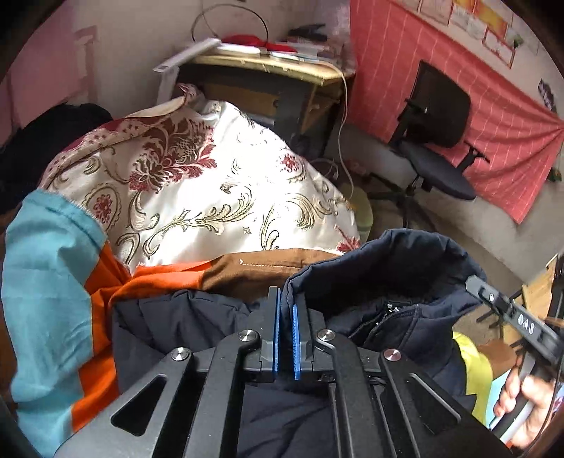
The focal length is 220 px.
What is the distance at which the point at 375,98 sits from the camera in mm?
1061

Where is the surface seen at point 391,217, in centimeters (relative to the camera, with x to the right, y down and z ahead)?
(70.0, -12.2, 126.2)

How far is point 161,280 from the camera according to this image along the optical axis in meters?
0.199

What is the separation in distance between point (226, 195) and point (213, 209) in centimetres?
3.0

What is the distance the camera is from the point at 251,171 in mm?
326

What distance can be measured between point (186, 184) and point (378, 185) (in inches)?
55.67

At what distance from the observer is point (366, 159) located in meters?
1.447

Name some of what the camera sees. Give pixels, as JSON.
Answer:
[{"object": "navy jacket", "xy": [387, 267]}]

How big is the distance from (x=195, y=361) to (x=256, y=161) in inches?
12.44

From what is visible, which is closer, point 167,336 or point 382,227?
point 167,336

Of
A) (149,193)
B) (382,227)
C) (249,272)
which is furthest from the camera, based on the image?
(382,227)

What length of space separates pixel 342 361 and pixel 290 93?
45.3 cm

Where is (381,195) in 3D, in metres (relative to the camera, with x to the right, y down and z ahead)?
(0.597, -0.252, 1.196)

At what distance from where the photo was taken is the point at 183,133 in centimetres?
32.8

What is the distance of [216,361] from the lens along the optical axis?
0.198 feet

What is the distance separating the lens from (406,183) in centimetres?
141.5

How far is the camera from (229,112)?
387mm

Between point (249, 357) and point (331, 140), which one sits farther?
point (331, 140)
